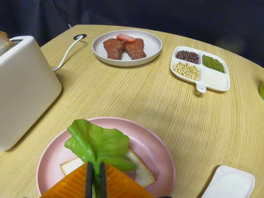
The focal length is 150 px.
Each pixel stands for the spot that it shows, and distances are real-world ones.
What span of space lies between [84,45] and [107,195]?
51.4 cm

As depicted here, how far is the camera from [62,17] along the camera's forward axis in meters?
0.73

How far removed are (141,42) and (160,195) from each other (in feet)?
1.45

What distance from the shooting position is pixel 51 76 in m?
0.25

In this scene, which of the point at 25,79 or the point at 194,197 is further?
the point at 25,79

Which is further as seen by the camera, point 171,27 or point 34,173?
point 171,27

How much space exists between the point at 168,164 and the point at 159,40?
0.38 meters

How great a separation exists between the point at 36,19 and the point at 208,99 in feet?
3.17

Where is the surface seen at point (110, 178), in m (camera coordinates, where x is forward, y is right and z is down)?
(0.105, -0.014, 0.076)

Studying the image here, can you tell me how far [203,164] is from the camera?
0.663 ft

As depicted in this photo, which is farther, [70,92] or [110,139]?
[70,92]

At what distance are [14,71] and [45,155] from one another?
0.520ft

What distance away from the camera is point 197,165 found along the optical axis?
0.663 ft

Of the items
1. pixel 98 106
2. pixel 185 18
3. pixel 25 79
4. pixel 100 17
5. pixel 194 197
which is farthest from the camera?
pixel 100 17

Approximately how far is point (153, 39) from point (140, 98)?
0.26 m

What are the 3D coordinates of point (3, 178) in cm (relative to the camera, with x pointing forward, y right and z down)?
(16.0, -23.7, 18.1)

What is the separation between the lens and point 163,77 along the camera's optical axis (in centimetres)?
34.1

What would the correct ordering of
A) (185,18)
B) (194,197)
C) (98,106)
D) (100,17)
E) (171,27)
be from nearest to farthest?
(194,197)
(98,106)
(185,18)
(171,27)
(100,17)

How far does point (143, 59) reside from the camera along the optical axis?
0.34 metres

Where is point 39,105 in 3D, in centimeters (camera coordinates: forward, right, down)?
(24.2, -17.7, 1.2)

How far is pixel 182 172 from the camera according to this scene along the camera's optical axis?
19.6 centimetres

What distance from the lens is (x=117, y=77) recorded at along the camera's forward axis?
1.123ft

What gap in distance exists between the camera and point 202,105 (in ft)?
0.94
